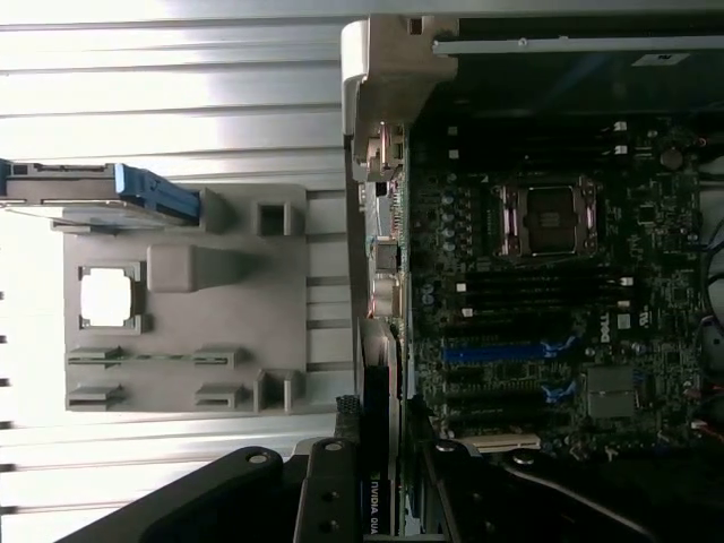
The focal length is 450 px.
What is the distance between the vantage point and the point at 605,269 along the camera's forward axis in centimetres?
39.9

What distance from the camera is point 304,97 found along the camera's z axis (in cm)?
40.9

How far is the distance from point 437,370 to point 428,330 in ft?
0.12

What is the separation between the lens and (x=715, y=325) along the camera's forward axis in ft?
1.29

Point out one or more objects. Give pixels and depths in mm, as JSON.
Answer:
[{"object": "motherboard", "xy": [532, 284], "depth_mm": 397}]

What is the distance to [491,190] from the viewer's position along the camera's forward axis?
0.40m

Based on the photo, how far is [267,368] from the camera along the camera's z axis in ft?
1.34

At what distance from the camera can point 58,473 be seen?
0.41 m

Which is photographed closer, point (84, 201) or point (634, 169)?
point (84, 201)

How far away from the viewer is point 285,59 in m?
0.41

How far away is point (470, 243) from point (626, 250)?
145 mm

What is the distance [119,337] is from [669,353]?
50.3 cm

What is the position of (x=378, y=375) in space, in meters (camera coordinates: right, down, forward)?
(0.005, 0.031, 0.139)

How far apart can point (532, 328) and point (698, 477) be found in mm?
170

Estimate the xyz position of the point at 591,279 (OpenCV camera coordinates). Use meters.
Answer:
(0.207, 0.003, 0.398)

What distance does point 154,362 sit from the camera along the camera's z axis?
38.6cm

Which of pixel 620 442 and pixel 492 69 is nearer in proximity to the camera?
pixel 492 69

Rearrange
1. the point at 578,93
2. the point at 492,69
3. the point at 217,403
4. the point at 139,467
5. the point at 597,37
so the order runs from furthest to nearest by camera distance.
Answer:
the point at 139,467
the point at 217,403
the point at 578,93
the point at 492,69
the point at 597,37
